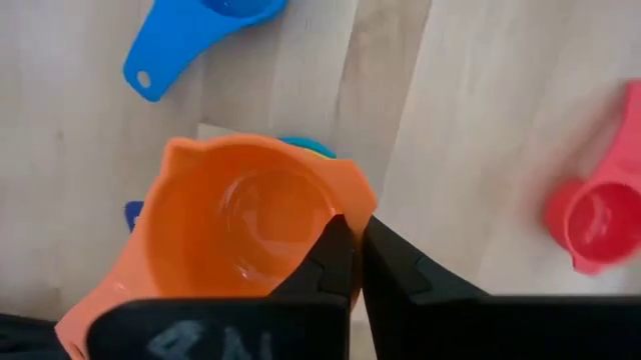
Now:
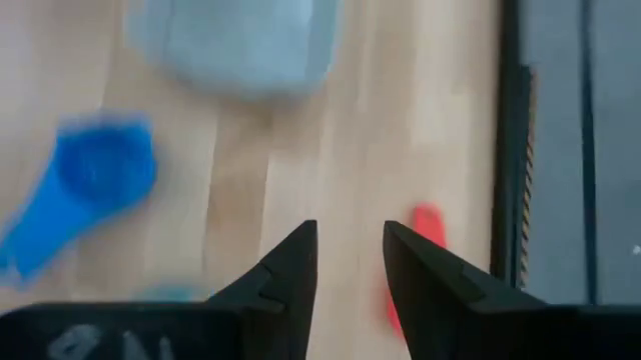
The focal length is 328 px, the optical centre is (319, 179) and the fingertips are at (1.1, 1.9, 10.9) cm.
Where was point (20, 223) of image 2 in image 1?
[139, 35]
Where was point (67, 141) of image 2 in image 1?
out of view
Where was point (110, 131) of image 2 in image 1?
out of view
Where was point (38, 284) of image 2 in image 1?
[164, 99]
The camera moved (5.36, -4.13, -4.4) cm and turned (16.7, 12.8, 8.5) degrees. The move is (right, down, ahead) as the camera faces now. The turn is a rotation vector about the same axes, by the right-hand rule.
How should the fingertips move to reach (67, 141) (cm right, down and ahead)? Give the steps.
Same point in image 1: out of view, so can't triangulate
Estimated depth: about 22.5 cm
Right of the camera: about -17.6 cm
Down from the camera: about -2.6 cm
From the fingertips = (right, down, depth) - fingertips = (-17.6, -2.6, 22.5) - (1.1, 1.9, 10.9) = (-18.7, -4.5, 11.6) cm
Between the fingers? no
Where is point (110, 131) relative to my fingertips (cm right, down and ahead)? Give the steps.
Same point in image 1: out of view, so can't triangulate
Estimated depth: about 23.5 cm
Right of the camera: about -15.2 cm
Down from the camera: about -3.4 cm
From the fingertips = (right, down, depth) - fingertips = (-15.2, -3.4, 23.5) - (1.1, 1.9, 10.9) = (-16.3, -5.3, 12.6) cm
Between the fingers? no
